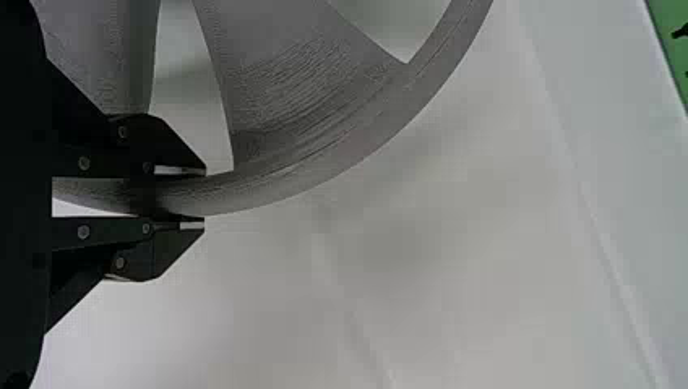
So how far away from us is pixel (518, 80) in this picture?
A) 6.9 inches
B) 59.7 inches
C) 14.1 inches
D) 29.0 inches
C)
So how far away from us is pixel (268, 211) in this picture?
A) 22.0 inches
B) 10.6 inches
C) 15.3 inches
B)
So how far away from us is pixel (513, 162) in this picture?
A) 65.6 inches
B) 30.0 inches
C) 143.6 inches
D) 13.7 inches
D)
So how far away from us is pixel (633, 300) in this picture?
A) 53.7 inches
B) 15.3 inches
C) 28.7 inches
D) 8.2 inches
B)
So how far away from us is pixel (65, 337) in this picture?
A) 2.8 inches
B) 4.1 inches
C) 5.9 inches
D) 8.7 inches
D)
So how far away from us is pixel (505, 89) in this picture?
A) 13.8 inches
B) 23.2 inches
A)
